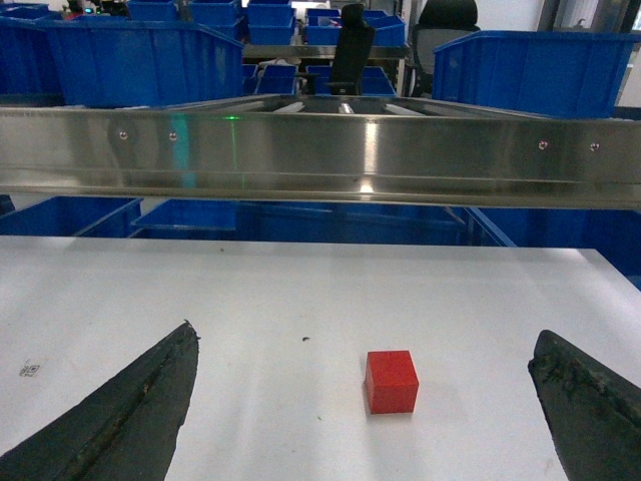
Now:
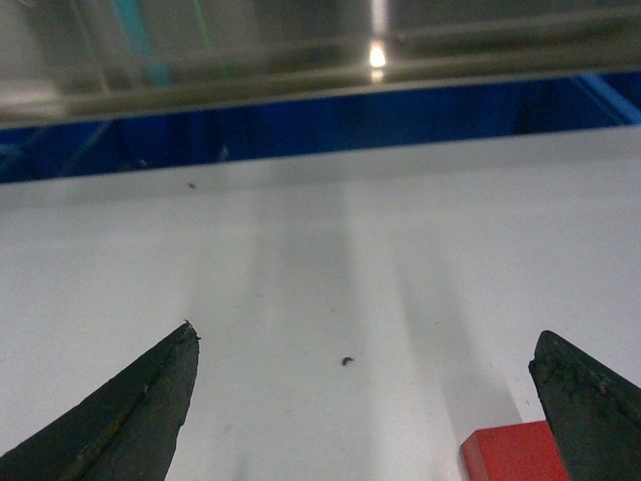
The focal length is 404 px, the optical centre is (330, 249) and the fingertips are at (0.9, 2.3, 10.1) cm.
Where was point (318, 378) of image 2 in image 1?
[287, 345]
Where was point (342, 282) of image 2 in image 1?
[309, 303]
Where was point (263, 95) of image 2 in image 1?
[272, 198]
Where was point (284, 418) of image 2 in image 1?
[265, 360]
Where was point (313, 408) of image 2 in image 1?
[282, 357]
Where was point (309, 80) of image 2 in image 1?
[307, 194]
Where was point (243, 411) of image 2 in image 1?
[240, 356]
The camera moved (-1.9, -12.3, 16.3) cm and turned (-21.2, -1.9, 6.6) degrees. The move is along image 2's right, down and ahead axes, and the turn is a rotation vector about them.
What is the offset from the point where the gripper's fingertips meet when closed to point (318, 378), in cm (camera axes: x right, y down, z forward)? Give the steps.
Match in image 1: (287, 345)
Lens distortion: small
With the camera's turn undone = (287, 345) rotated by (21.2, 1.9, -6.6) degrees = (304, 197)
Disparity in y = 197 - 378 = -181 px
Pixels from centre = 197 - 249 = -52 px
Depth = (focal length * move down - pixels from centre * move ahead) / disparity = (404 * (-12.3) - (-52) * 16.3) / (-181) = (-4969.2 - (-847.6)) / (-181) = -4121.6 / (-181) = 22.8 cm
Right of the camera = (x - centre x) * depth / focal length = (318 - 330) * 22.8 / 404 = -0.7 cm
Down from the camera = (y - centre y) * depth / focal length = (378 - 249) * 22.8 / 404 = 7.3 cm
From the fingertips = (right, down, depth) - fingertips = (-0.7, 7.3, 22.8) - (0.9, 2.3, 10.1) = (-1.6, 5.0, 12.7) cm
Would the fingertips close on that exact spot? no
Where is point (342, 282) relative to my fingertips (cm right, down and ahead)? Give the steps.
Match in image 1: (309, 303)
Lens distortion: small
With the camera's turn undone = (309, 303) rotated by (21.2, 1.9, -6.6) degrees = (320, 153)
Disparity in y = 153 - 282 = -129 px
Pixels from centre = 153 - 249 = -96 px
Depth = (focal length * move down - pixels from centre * move ahead) / disparity = (404 * (-12.3) - (-96) * 16.3) / (-129) = (-4969.2 - (-1564.8)) / (-129) = -3404.4 / (-129) = 26.4 cm
Right of the camera = (x - centre x) * depth / focal length = (342 - 330) * 26.4 / 404 = 0.8 cm
Down from the camera = (y - centre y) * depth / focal length = (282 - 249) * 26.4 / 404 = 2.2 cm
From the fingertips = (right, down, depth) - fingertips = (0.8, 2.2, 26.4) - (0.9, 2.3, 10.1) = (-0.1, -0.1, 16.3) cm
Would the fingertips close on that exact spot? no
